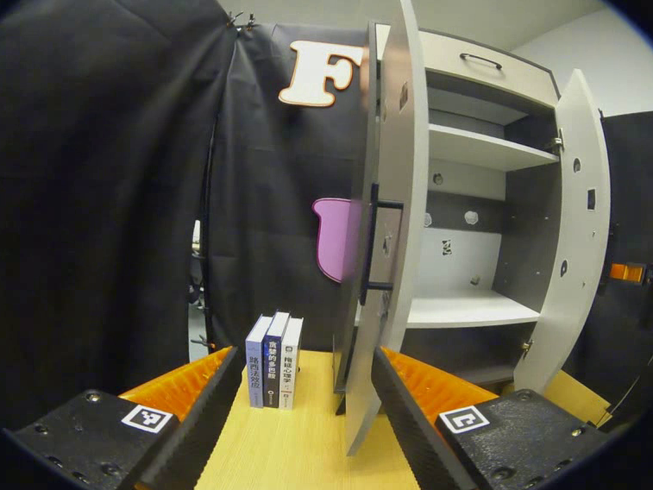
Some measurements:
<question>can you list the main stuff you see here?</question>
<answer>there's an open cabinet, three upright books, a letter f, a pink shape on a black curtain, a wooden surface and two gripper fingers.</answer>
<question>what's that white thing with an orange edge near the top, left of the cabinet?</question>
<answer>a letter f</answer>
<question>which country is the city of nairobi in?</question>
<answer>nairobi is in kenya.</answer>
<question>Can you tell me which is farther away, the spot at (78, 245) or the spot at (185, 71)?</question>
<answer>The spot at (185, 71), by depth.</answer>
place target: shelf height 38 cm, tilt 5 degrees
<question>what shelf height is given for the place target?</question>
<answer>38 cm</answer>
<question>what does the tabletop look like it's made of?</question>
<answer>it looks like it's made of light, yellowish wood or a wood-look laminate.</answer>
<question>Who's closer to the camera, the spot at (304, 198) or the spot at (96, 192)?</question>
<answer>It's the spot at (96, 192).</answer>
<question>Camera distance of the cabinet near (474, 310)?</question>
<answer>Depth: 23.5 inches.</answer>
